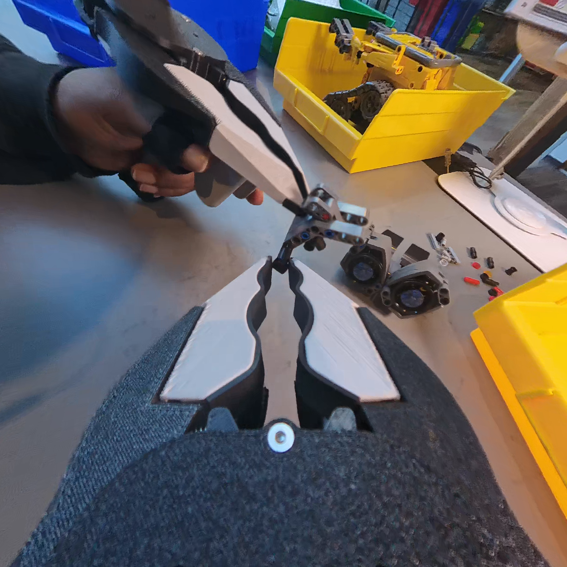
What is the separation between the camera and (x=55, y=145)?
18.6cm

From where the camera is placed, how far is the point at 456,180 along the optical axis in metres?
0.38

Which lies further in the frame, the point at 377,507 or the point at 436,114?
the point at 436,114

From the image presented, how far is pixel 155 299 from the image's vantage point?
17.7 cm

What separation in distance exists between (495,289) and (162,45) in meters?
0.34

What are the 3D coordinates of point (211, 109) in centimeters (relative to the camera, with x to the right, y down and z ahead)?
(-3.7, -8.9, 12.2)

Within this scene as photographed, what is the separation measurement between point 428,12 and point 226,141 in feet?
18.18

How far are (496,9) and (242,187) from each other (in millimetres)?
5991

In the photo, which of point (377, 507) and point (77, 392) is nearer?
point (377, 507)

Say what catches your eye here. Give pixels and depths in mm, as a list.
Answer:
- grey brick assembly [325, 218]: 130 mm
- tracked model [370, 99]: 326 mm

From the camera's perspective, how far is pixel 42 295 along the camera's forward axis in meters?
0.16

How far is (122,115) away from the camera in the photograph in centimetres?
15.1

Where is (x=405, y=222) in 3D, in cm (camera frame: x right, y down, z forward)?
(15.1, -7.6, 29.5)

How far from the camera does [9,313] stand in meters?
0.15

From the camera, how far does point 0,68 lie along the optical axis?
0.525ft

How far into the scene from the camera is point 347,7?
592 mm

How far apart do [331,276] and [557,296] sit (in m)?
0.17

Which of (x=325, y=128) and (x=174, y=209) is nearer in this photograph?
(x=174, y=209)
